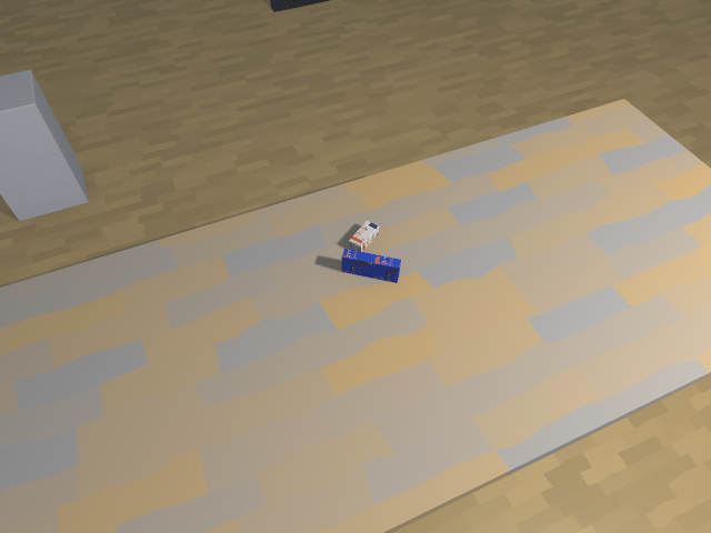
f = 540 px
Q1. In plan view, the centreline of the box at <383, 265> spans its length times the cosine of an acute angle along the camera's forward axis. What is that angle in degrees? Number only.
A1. 77

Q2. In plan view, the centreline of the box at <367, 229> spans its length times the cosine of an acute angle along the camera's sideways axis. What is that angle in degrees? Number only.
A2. 56

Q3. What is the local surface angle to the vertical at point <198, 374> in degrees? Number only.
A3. 90

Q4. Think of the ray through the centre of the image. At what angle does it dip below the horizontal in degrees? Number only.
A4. 52

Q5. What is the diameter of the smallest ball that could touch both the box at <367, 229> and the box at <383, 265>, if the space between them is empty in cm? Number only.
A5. 2.5

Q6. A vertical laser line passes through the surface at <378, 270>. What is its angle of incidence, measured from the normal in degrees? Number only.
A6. 89

